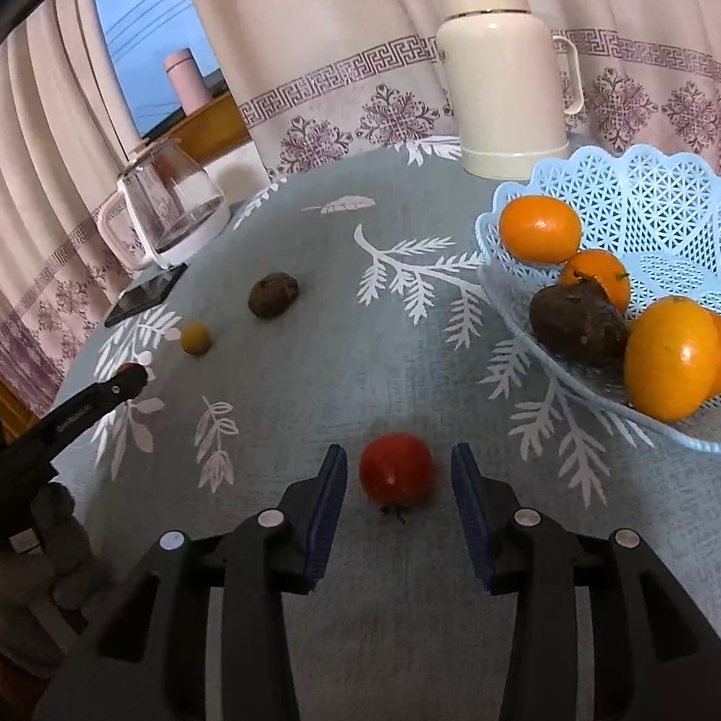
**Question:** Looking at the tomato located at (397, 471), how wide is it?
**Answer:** approx. 2.6 centimetres

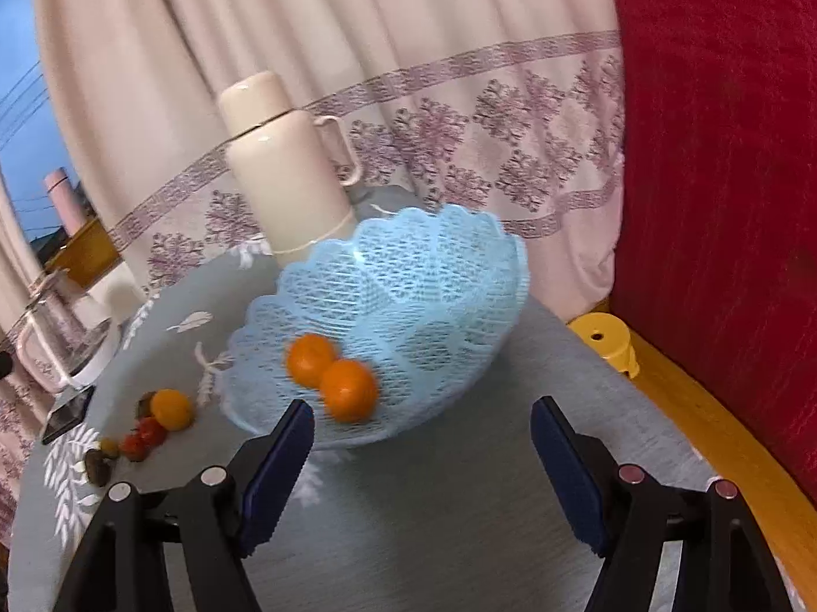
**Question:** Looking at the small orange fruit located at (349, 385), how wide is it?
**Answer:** approx. 3.4 centimetres

